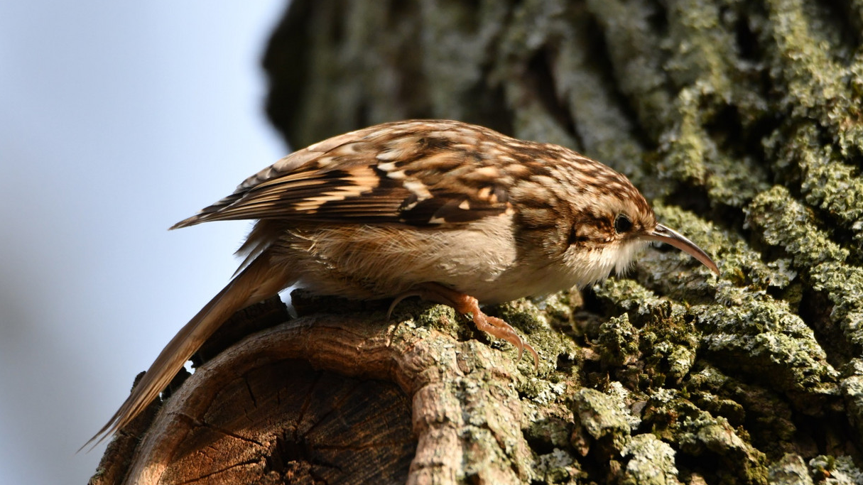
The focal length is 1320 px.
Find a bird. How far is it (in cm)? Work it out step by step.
Position in the image: (422, 230)
Edge pixels: (90, 442), (638, 194)
Size in pixels = sqrt((638 - 90)**2 + (442 - 194)**2) = 602 px
True size ~ 10.8 cm
Distance = focal length * true size / size in pixels = 1320 * 10.8 / 602 = 23.7 cm
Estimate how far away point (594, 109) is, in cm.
28.3
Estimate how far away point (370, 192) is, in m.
0.235
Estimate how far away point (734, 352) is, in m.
0.213
